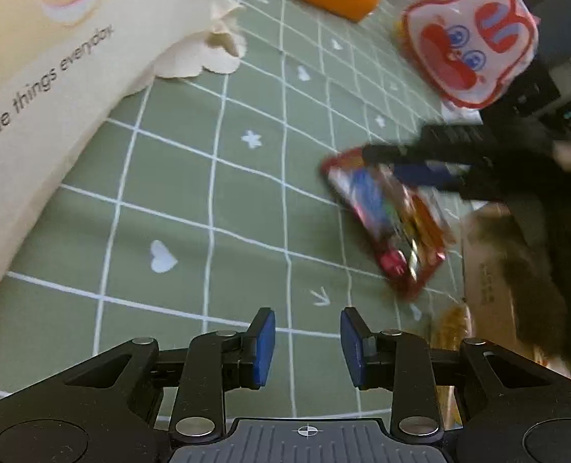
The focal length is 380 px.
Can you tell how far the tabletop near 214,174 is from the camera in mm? 214
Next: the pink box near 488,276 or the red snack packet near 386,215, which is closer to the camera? red snack packet
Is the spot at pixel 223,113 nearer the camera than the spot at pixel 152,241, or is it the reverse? spot at pixel 152,241
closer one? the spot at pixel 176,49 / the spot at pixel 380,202 spot at pixel 176,49
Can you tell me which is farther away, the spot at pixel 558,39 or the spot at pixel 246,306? spot at pixel 558,39
